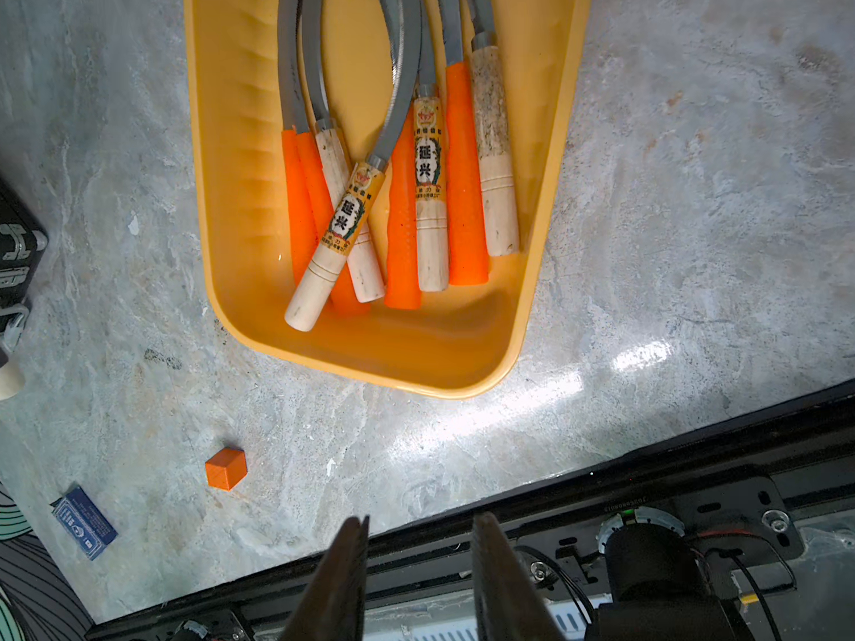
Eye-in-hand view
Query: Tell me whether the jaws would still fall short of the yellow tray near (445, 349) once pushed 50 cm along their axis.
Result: No.
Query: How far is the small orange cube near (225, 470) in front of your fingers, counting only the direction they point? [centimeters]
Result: It's 23.9 cm.
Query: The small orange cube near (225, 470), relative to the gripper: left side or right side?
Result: I'd say left.
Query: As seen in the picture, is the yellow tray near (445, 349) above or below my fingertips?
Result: In the picture, the yellow tray near (445, 349) is above the fingertips.
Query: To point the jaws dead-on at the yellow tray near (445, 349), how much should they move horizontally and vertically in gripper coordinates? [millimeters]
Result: To line the gripper up with the yellow tray near (445, 349) in its own frame, it should move 24 mm to the right and 68 mm down.
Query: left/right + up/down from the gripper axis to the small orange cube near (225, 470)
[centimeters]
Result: Aligning the claw with the small orange cube near (225, 470) in the gripper's own frame takes 20.6 cm to the left and 23.6 cm down.
